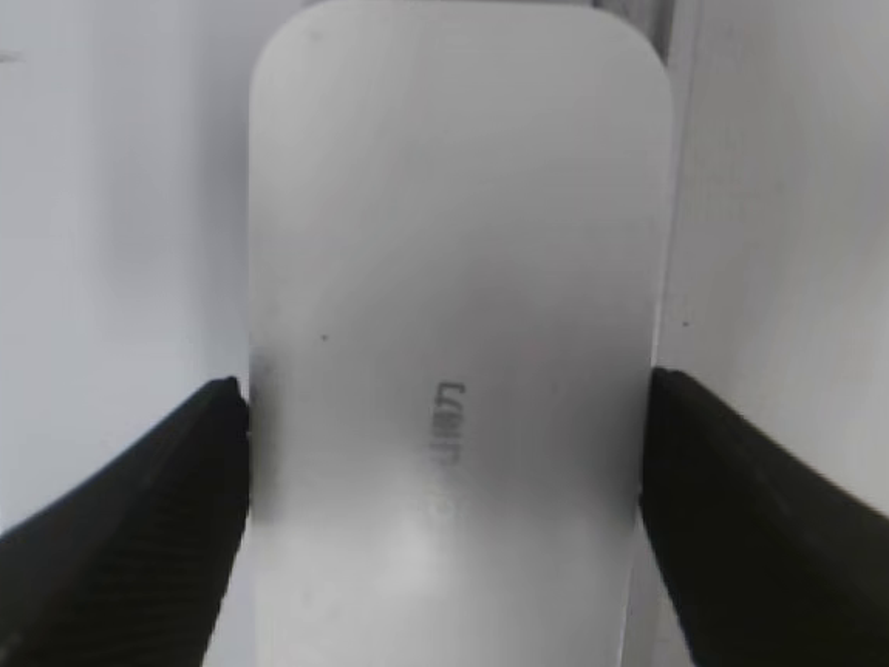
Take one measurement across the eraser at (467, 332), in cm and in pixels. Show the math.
True size: about 5.7 cm
Edge pixels: (251, 332), (653, 332)
Size in pixels = 653 - 251 = 402 px
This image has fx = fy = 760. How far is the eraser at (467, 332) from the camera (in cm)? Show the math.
Distance from the camera = focal length * true size / size in pixels = 760 * 5.7 / 402 = 10.8 cm
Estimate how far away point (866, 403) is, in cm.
16.0
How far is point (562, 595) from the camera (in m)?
0.113
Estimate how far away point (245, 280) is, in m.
0.148
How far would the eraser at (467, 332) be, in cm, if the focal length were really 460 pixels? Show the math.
Distance from the camera = focal length * true size / size in pixels = 460 * 5.7 / 402 = 6.5 cm
